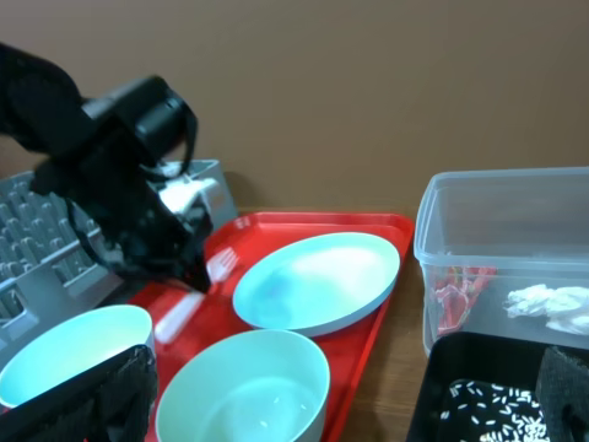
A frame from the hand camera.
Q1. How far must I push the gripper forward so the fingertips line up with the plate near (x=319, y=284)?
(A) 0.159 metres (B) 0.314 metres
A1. B

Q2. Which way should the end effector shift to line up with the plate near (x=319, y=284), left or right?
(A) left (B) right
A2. A

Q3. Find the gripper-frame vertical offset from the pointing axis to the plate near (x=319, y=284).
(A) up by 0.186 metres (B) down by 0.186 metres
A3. B

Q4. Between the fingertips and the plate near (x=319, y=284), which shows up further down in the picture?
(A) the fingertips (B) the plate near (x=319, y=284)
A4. A

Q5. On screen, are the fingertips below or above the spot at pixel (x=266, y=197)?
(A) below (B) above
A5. A

